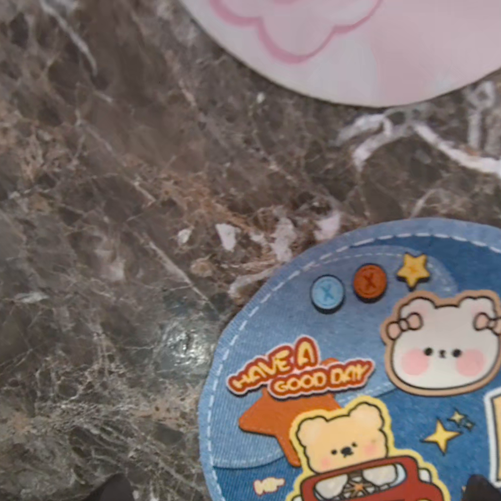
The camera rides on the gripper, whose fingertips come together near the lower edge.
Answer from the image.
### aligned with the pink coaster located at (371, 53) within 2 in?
No.

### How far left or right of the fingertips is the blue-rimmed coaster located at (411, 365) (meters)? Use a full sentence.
Taken left-right from the claw, the blue-rimmed coaster located at (411, 365) is located 0.048 m to the right.

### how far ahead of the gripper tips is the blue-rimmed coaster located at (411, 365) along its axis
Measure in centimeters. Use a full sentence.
The forward offset of the blue-rimmed coaster located at (411, 365) from the gripper's fingertips along the gripper's pointing direction is 5.5 cm.

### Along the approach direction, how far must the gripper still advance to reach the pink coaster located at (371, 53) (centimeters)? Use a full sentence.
To be level with the pink coaster located at (371, 53), the gripper must still advance 7.9 cm.

